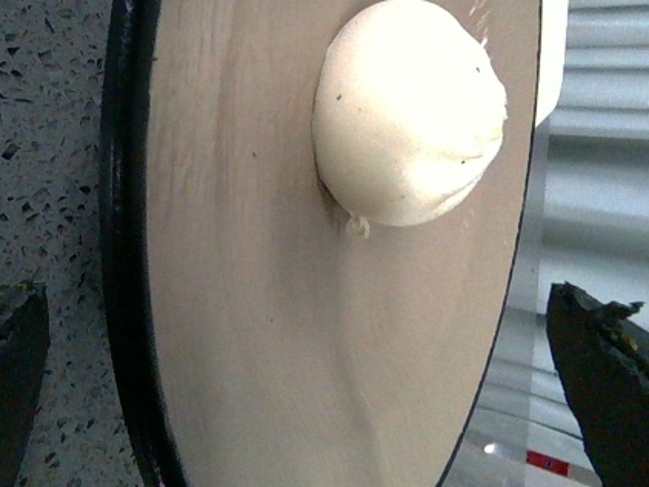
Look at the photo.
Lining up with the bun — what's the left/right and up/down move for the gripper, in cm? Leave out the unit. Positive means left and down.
[-2.9, -1.2]
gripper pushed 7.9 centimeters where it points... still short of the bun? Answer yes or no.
No
